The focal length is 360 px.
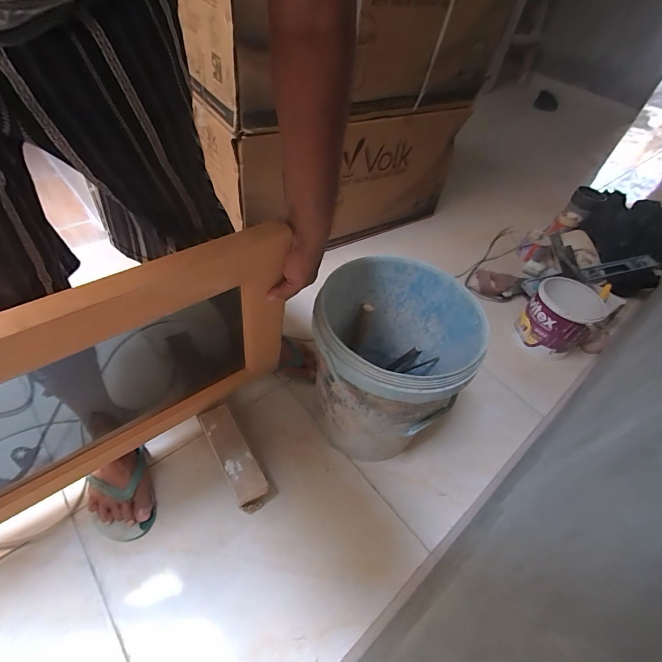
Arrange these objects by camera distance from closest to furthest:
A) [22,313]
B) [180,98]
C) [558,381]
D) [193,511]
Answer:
[22,313]
[180,98]
[193,511]
[558,381]

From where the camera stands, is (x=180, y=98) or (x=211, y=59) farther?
(x=211, y=59)

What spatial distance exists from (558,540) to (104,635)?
2.345 ft

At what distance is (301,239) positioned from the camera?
50.6 centimetres

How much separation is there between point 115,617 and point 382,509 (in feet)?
1.660

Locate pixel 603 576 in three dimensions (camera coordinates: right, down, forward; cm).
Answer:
(16.1, 14.5, 21.3)

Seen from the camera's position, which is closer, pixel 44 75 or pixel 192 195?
pixel 44 75

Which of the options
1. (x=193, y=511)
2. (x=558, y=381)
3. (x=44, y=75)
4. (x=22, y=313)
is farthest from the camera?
(x=558, y=381)

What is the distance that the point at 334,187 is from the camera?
0.471m

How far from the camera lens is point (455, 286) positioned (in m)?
0.724

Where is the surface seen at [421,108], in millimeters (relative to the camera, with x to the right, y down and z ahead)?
(293, -722, 1172)

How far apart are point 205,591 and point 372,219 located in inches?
54.33

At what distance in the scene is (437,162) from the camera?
138.8cm

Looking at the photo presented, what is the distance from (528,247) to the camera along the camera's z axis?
1.473 meters

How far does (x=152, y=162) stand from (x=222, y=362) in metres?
0.465

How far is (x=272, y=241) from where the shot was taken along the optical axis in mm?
491

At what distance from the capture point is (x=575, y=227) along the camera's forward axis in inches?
60.13

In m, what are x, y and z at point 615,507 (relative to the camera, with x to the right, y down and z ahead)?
(0.203, 0.126, 0.257)

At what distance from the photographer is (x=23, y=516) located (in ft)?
2.226

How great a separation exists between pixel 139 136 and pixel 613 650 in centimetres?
65.9

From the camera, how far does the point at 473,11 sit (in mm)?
1028

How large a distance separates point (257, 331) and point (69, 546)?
20.68 inches
